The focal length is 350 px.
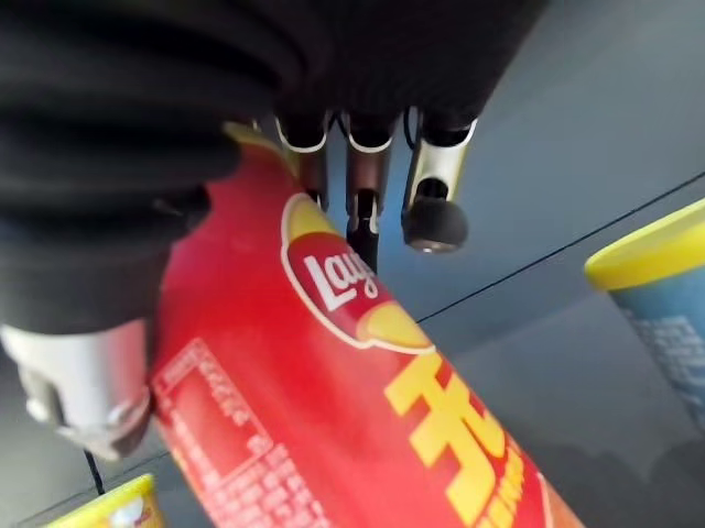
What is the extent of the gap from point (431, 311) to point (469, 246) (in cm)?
5.6

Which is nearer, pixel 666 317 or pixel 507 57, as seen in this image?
pixel 507 57

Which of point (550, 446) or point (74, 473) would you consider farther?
point (74, 473)

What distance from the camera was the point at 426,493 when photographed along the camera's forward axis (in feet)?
0.21

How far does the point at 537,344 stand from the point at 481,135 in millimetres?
160

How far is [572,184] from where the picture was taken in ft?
0.78

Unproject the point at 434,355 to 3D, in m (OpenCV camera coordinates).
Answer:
(0.024, 0.019, 0.086)

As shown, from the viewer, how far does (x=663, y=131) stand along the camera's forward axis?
8.63 inches

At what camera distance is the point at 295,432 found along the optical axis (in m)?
0.07

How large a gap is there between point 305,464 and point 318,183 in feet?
0.30

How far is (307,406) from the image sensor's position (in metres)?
0.07

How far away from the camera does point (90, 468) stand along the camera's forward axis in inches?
13.75

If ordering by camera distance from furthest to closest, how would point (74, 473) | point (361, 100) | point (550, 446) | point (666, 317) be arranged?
point (74, 473)
point (550, 446)
point (666, 317)
point (361, 100)

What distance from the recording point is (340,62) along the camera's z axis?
0.201 feet

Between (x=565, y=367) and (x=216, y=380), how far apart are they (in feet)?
0.77

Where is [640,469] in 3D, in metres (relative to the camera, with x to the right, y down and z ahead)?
(0.184, 0.114, 0.208)

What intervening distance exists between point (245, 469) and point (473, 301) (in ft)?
0.72

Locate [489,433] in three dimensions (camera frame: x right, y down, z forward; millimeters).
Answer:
(36, 35, 81)

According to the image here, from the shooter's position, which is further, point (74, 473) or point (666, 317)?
point (74, 473)

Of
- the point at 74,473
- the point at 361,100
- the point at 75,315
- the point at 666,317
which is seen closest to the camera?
the point at 75,315

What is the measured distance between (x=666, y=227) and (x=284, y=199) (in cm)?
11.4

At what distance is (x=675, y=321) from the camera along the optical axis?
0.302 ft

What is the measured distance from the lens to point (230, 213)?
0.08 metres
